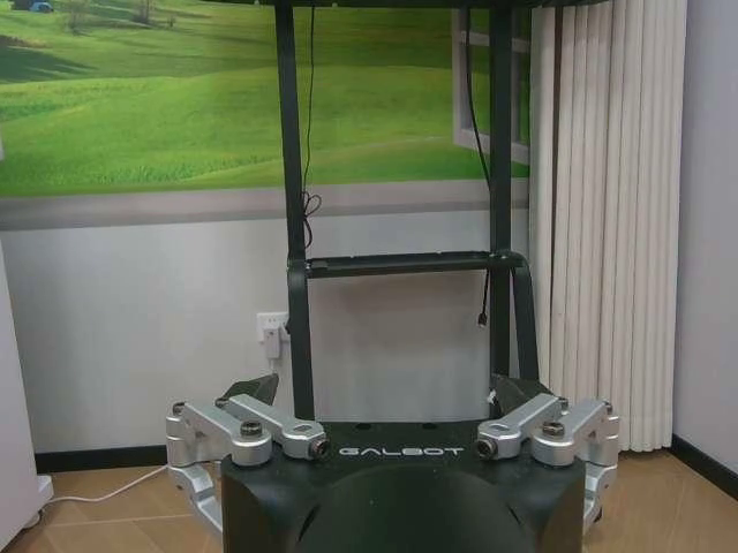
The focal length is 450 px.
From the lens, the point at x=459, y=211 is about 122.7 cm away.
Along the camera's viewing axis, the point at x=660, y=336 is 116.3 cm out.
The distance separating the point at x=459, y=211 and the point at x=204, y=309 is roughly 73.6 cm.
